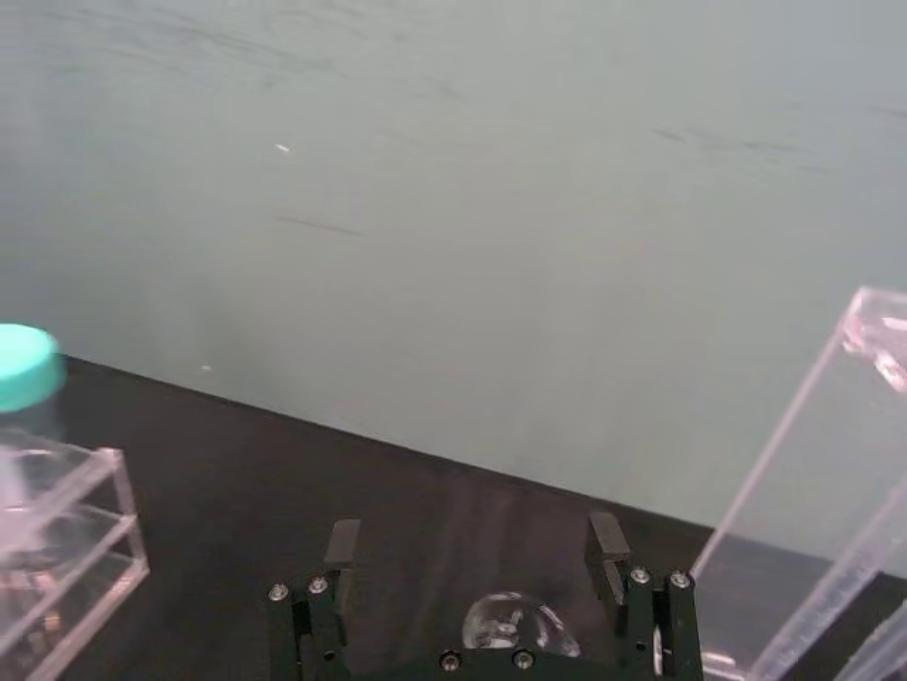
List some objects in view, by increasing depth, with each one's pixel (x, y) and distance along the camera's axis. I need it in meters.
- clear plastic box: [70, 556], 0.209 m
- clear glass object: [502, 619], 0.259 m

